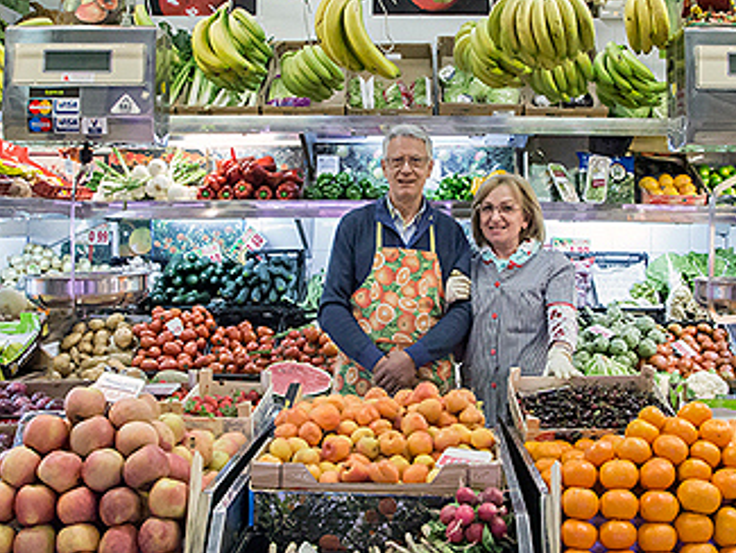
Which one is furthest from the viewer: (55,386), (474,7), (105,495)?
(474,7)

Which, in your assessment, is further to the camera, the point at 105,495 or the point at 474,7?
the point at 474,7

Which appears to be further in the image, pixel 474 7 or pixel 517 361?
pixel 474 7

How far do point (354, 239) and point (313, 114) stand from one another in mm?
1057

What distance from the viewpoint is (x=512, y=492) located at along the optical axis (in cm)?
194

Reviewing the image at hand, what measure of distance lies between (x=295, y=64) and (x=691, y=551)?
3193 mm

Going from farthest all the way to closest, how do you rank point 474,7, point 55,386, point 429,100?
1. point 474,7
2. point 429,100
3. point 55,386

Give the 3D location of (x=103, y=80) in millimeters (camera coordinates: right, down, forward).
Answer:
(-889, -661, 2591)

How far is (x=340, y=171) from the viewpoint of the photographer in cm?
560

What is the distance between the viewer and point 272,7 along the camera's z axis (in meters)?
7.40

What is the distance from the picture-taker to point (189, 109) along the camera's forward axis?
447cm

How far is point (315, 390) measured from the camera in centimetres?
317

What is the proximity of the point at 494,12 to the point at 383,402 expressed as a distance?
1.56m

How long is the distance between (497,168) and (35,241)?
153 inches

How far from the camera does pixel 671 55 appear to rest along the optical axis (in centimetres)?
253

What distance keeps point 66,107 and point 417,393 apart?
4.94 ft

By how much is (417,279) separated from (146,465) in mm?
1723

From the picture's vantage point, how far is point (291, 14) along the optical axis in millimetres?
7382

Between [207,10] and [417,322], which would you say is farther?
[207,10]

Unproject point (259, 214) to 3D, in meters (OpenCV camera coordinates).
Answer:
(-0.72, -0.42, 5.12)

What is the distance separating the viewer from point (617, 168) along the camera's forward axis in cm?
534

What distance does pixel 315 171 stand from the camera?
562cm

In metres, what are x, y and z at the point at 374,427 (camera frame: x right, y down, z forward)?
(0.02, 0.43, 2.23)
